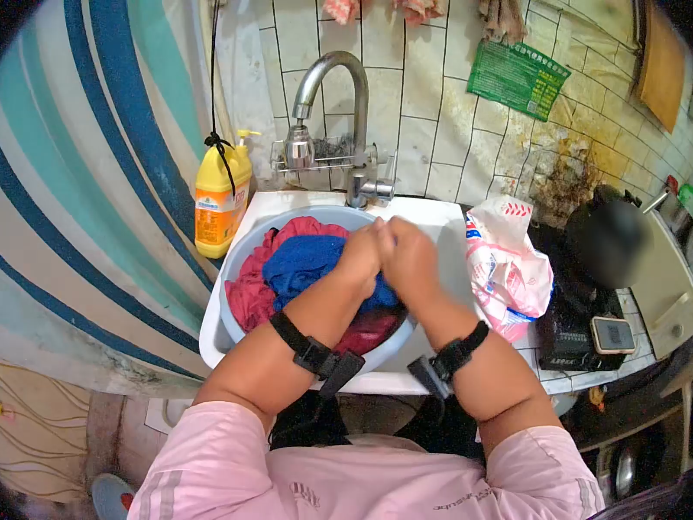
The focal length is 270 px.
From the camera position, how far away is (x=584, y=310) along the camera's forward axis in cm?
38.3

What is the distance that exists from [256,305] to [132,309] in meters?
0.209

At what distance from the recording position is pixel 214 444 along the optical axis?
169 millimetres

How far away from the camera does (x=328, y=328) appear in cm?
30.8

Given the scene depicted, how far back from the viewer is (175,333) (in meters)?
0.390

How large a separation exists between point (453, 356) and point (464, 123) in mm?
424

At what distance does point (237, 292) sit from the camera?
15.31 inches

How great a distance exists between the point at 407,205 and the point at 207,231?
0.424 metres

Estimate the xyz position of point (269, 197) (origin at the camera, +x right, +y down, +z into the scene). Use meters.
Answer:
(-0.178, -0.143, 0.585)

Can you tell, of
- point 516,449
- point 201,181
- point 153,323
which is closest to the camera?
point 516,449

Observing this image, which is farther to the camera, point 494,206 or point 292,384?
point 494,206

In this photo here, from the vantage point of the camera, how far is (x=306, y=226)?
49.9 centimetres

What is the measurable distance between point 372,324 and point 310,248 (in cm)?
16.6

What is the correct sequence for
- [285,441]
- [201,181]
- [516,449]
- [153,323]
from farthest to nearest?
[285,441] → [201,181] → [153,323] → [516,449]

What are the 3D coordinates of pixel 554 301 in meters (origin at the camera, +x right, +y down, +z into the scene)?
(0.430, 0.081, 0.422)

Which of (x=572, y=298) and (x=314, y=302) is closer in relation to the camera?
(x=314, y=302)

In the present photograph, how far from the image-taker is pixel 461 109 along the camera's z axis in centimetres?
41.6

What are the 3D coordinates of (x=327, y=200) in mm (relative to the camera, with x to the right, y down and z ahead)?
(-43, -132, 583)

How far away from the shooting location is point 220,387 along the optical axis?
248mm

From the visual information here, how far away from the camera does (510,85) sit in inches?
14.02

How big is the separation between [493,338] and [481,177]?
38.5 cm

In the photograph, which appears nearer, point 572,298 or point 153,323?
point 153,323

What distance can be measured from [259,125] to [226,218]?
0.219 meters
